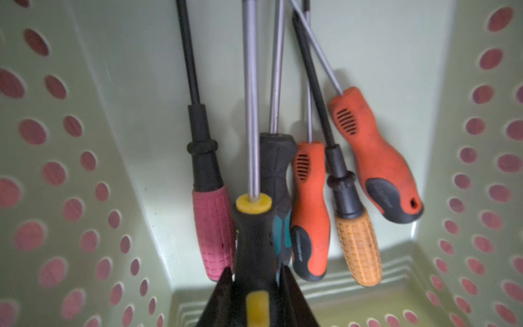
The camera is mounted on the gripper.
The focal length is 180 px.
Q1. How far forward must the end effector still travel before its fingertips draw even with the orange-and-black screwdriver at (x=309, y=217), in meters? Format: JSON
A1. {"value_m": 0.023}

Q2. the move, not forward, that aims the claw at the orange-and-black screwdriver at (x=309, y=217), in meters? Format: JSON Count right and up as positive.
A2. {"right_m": 0.031, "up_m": 0.013}

